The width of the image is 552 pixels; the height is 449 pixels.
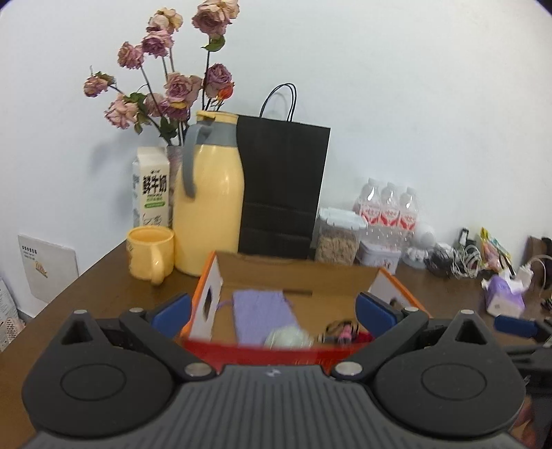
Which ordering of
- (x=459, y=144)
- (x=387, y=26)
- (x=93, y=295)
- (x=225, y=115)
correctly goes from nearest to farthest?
(x=93, y=295)
(x=225, y=115)
(x=387, y=26)
(x=459, y=144)

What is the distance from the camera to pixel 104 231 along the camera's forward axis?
73.7 centimetres

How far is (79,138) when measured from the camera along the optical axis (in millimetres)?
637

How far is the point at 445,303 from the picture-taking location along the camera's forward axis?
19.80 inches

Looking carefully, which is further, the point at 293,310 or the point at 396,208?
the point at 396,208

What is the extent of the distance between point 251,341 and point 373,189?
1.758 feet

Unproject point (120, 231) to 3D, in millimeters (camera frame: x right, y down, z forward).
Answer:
(-505, 3, 738)

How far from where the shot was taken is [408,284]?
1.929 feet

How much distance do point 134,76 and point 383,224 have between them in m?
0.85

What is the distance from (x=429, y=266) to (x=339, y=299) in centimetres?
42.7

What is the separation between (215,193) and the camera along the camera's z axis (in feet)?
1.48

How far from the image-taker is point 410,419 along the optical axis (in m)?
0.04

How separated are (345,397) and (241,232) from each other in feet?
1.90

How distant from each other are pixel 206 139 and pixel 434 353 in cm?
45.7

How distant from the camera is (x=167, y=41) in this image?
357mm

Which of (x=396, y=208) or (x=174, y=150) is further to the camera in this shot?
(x=396, y=208)

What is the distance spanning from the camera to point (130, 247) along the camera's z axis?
42.0cm

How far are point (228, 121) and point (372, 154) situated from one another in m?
0.43

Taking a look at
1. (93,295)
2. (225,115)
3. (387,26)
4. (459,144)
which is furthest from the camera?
(459,144)

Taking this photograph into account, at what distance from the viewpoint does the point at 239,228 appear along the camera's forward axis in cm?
52.6

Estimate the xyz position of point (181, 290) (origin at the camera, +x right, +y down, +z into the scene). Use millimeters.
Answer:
(-167, 107, 435)

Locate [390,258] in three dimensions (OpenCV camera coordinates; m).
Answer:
(0.302, 0.072, 0.620)

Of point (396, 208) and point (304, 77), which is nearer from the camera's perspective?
point (304, 77)
